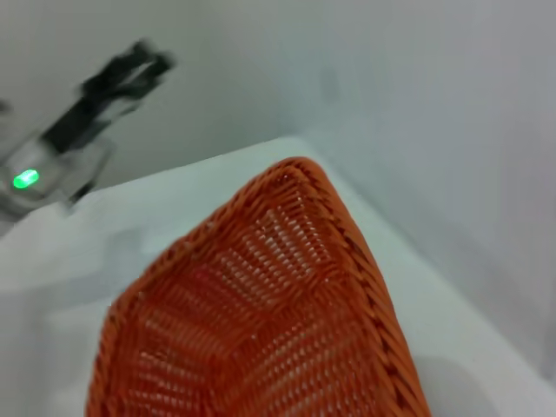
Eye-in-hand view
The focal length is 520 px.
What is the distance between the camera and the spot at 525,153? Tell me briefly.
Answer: Depth: 15.1 inches.
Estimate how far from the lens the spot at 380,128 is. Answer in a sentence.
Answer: It's roughly 23.6 inches from the lens.
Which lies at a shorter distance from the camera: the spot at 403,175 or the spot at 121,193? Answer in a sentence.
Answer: The spot at 403,175 is closest.
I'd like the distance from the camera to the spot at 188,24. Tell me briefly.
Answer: 35.0 inches, roughly.
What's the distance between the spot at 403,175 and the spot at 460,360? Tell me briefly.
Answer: Around 8.0 inches.
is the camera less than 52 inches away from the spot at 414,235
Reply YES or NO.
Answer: YES
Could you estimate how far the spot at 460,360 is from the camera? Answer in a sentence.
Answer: That's 18.8 inches.
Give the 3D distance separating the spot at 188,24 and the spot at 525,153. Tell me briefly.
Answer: 26.1 inches or so.
